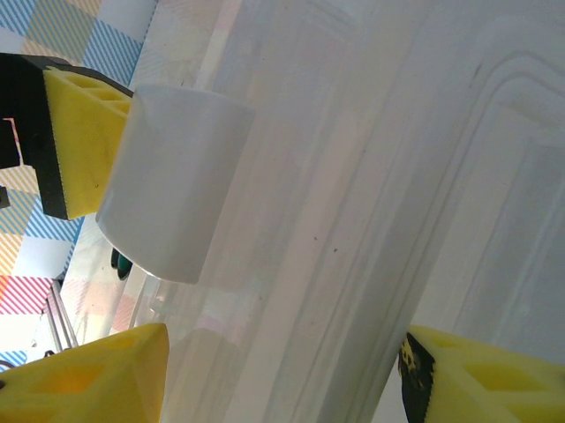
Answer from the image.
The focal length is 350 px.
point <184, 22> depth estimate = 53.1 cm.
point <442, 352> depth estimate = 7.3 cm.
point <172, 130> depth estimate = 10.2 cm.
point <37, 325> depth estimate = 74.8 cm.
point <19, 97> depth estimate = 13.2 cm.
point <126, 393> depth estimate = 6.7 cm.
